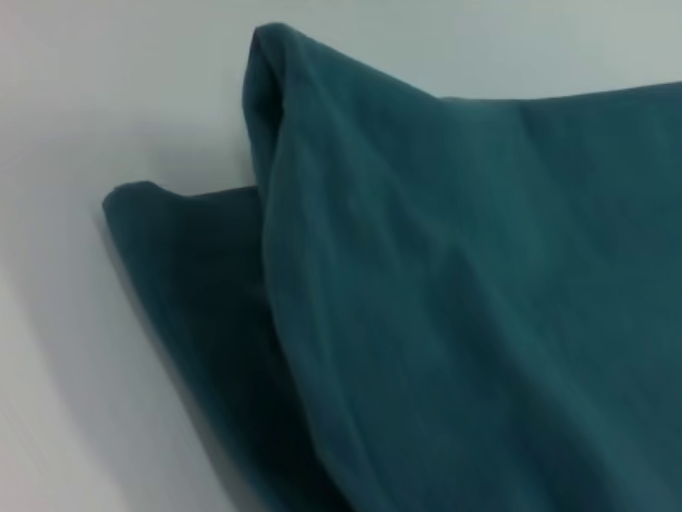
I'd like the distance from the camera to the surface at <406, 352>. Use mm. Roughly 240 mm from the viewpoint.
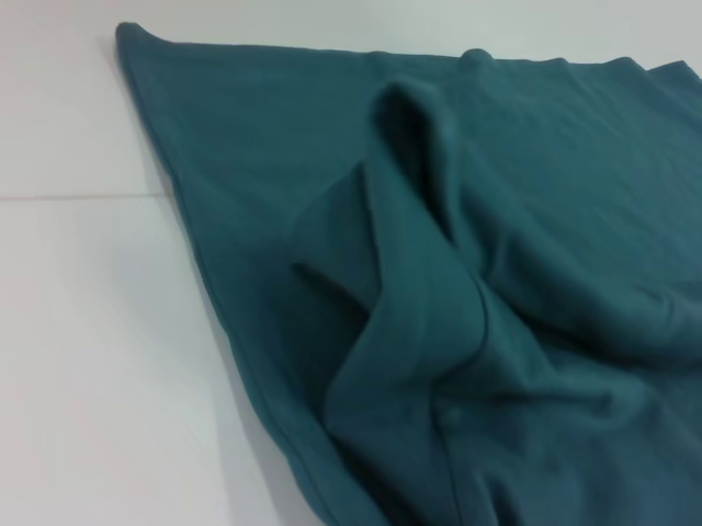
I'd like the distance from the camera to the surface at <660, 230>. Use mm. Roughly 420 mm from the viewpoint.
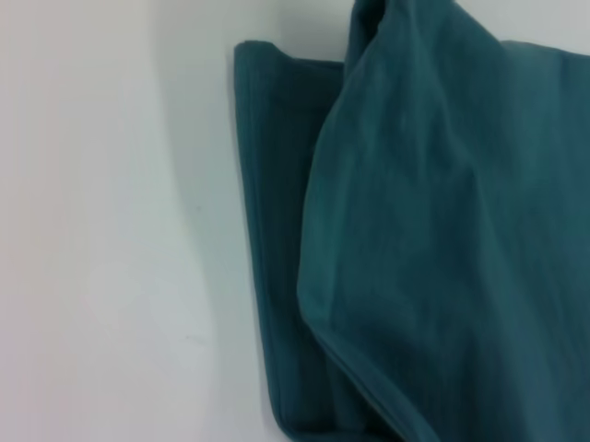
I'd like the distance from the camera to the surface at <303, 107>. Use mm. Roughly 234 mm from the viewpoint.
